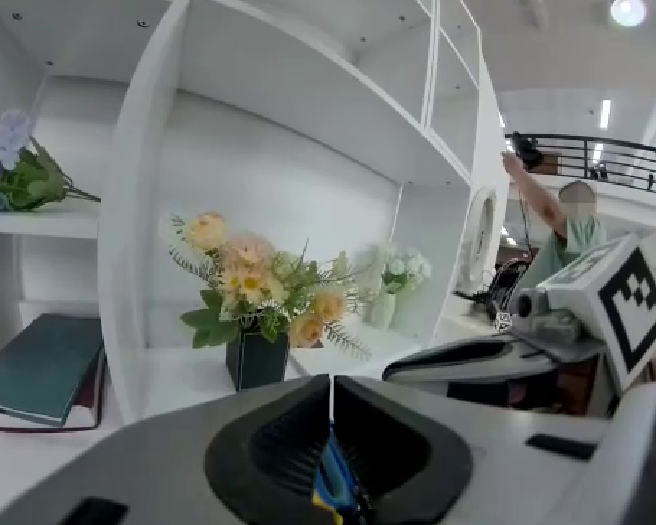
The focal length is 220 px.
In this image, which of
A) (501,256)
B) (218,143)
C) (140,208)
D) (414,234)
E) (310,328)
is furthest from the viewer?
(501,256)

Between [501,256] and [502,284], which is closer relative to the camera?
[502,284]

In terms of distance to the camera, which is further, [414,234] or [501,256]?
[501,256]

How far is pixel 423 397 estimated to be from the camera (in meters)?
0.07

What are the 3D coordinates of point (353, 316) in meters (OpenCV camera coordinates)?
(0.086, 0.181, 0.708)

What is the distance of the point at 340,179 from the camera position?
579mm

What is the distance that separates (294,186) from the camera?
1.665 feet

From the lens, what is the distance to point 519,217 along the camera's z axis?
3.40m

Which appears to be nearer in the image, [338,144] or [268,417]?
[268,417]

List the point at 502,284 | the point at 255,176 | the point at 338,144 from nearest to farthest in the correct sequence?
the point at 255,176
the point at 338,144
the point at 502,284

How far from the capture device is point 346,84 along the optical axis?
270mm

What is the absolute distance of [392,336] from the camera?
2.139ft

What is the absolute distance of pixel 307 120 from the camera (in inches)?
16.04

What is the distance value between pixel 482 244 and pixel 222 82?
1866 millimetres

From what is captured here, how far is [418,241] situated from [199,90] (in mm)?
687

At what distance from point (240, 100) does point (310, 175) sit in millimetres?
235

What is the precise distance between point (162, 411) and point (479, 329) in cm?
121.7

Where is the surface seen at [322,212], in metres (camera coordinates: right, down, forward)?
(-0.015, -0.133, 0.570)

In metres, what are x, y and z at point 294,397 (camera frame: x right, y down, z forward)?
(-0.014, 0.055, 0.080)

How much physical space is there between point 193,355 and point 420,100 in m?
0.68

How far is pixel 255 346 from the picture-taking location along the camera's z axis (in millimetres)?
319

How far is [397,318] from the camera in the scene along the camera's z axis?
2.312 ft
